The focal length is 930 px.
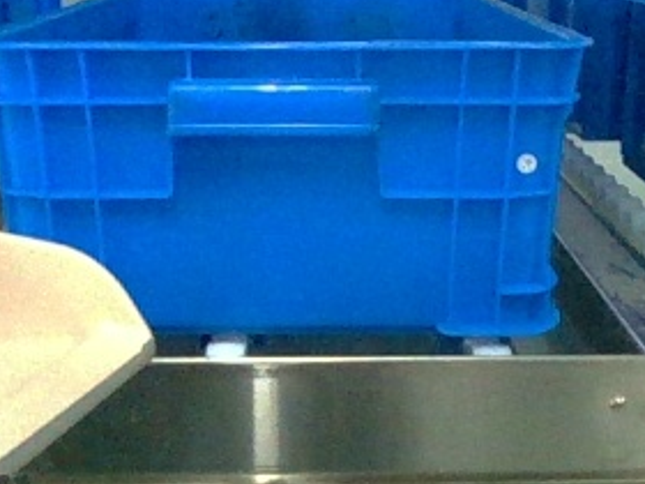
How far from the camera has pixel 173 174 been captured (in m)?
0.477

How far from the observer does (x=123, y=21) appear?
809mm

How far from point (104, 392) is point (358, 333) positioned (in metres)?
0.255

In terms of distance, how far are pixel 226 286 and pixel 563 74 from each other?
0.205 metres

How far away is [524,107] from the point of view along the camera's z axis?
1.501 feet

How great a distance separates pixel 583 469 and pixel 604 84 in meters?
0.572

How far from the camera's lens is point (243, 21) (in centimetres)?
88.9

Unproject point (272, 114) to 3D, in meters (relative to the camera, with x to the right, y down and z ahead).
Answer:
(-0.024, -0.061, 0.445)

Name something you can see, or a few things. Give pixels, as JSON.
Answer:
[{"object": "stainless steel rack", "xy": [535, 420]}]

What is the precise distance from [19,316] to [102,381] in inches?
1.88

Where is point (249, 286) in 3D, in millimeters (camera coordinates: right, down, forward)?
(-40, 25, 500)

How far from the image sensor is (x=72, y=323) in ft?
0.980

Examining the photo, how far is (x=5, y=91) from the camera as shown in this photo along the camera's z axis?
467 millimetres

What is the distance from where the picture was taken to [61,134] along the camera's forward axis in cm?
47.6

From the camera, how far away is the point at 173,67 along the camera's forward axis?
0.450 m
